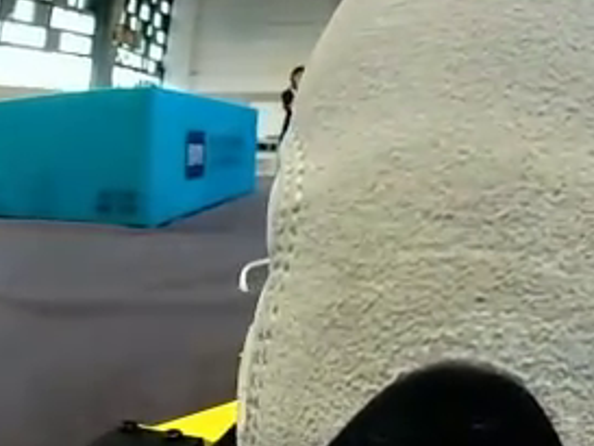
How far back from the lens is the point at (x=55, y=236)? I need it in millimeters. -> 412 millimeters
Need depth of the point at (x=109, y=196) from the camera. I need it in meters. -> 0.454 meters
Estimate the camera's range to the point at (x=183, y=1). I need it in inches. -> 279.6 inches
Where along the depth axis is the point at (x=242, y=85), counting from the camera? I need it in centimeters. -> 705.4 centimeters
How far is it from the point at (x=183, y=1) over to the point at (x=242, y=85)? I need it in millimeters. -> 1976 millimeters
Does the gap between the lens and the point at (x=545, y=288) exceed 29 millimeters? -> yes
